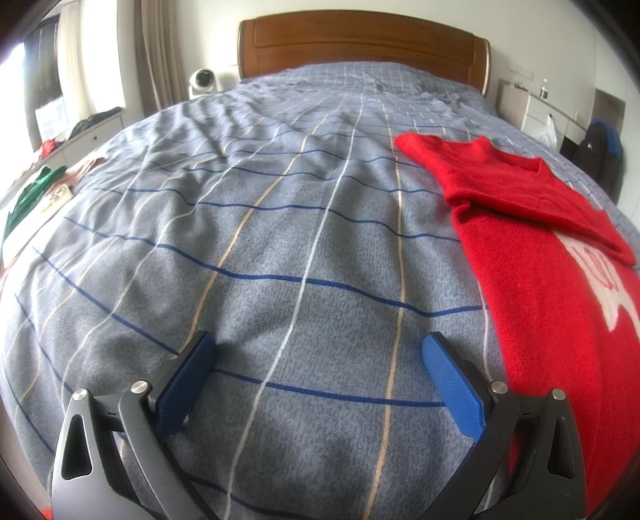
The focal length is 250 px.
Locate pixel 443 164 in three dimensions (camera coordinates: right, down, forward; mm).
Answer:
(103, -82, 172)

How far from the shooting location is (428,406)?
0.070 m

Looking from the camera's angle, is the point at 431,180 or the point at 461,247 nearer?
the point at 461,247

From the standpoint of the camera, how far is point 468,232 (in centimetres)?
12.9

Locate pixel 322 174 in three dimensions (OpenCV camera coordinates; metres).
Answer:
(0.003, -0.073, 0.188)

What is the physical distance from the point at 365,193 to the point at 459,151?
185mm

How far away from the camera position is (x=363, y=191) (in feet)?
0.544

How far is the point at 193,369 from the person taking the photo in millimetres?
73

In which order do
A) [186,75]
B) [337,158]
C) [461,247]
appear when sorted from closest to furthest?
[461,247] < [337,158] < [186,75]

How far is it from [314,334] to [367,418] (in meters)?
0.038

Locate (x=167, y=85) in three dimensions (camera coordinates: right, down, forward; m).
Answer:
(-1.262, -1.501, 1.358)

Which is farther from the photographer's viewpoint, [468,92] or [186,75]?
[186,75]

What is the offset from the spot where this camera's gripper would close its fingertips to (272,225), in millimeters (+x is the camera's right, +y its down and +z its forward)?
(-25, -57, 5)

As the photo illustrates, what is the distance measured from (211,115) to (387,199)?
452 mm

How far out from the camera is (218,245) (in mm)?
126

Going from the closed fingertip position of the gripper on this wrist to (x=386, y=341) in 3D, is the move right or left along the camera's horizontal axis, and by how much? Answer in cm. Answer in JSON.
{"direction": "right", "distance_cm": 2.6}

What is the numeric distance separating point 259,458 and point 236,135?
12.83 inches

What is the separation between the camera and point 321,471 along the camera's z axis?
0.058m

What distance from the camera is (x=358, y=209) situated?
0.148m

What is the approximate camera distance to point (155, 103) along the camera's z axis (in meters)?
1.378

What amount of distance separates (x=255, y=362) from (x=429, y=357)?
64mm

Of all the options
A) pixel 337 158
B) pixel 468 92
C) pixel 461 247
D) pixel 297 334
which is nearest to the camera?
pixel 297 334

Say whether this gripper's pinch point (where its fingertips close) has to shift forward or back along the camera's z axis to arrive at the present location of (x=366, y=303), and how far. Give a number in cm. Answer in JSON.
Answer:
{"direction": "back", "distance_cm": 3.0}

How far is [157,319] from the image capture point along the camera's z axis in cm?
9.3

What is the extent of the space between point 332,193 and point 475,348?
125 millimetres

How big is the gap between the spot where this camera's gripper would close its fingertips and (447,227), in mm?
100

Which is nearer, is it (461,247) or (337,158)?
(461,247)
